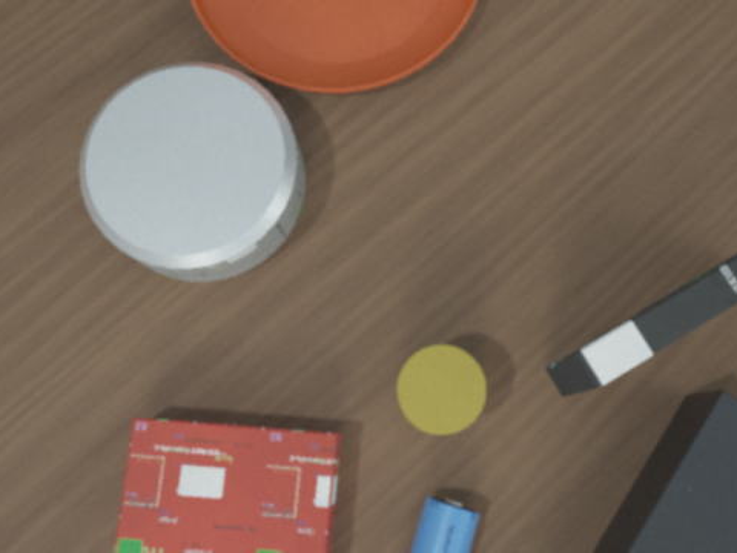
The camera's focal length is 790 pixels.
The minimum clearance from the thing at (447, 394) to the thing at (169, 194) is 7.4 centimetres.
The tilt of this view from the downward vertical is 12°.
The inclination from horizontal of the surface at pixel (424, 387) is 0°.
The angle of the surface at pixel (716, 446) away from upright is 90°.
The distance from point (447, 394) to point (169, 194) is 13.0 centimetres.
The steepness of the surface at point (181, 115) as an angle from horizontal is 0°.
